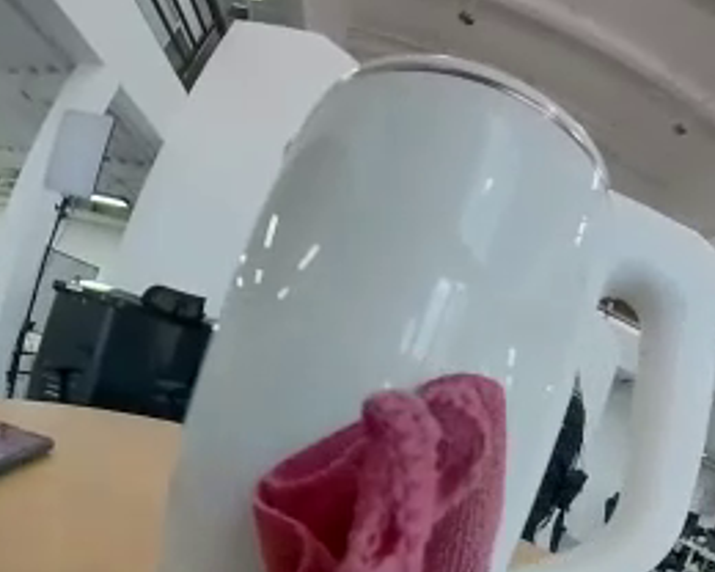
> Is the surface at (182, 334) nearer the camera than the surface at (125, 133) is? Write 1 for yes and 0 for no.
1
> Please tell me the depth of the surface at (171, 207) as seen from the camera. Use m.
2.91
> Tell me the distance between the surface at (306, 86) and the surface at (622, 111). Use m.
3.71
